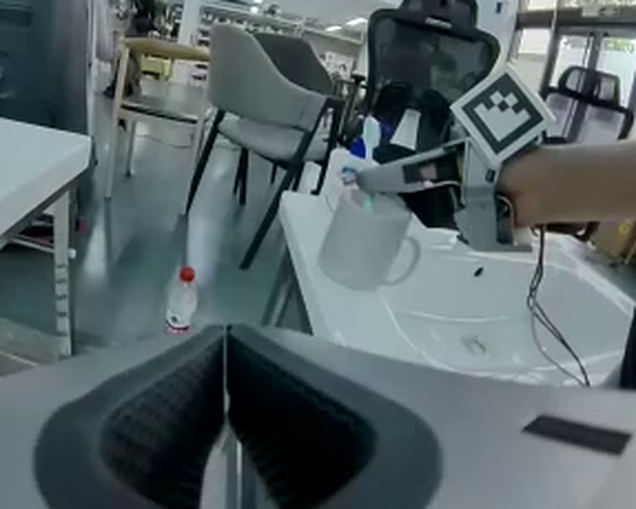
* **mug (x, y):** (364, 237)
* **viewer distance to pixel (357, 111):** 148.2 centimeters
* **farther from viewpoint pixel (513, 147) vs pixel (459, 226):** pixel (459, 226)
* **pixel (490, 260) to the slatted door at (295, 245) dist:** no slatted door visible
